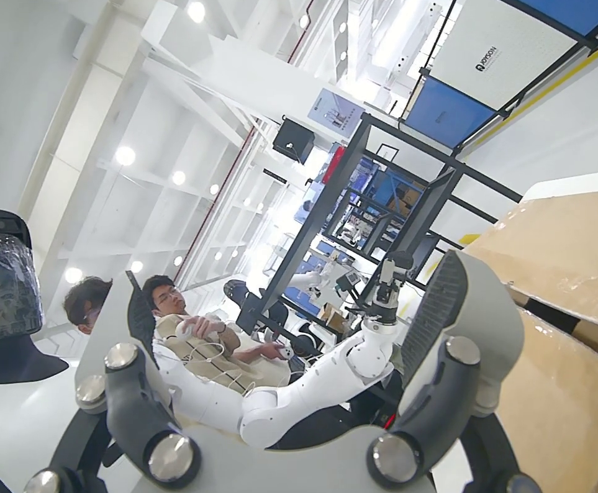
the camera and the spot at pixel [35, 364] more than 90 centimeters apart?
No
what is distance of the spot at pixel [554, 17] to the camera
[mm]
1964 millimeters
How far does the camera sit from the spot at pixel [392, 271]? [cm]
66.1 centimeters
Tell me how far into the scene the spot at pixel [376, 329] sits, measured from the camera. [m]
0.664 meters
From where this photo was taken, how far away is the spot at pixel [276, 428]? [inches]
27.7 inches
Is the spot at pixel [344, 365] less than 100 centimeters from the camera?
Yes
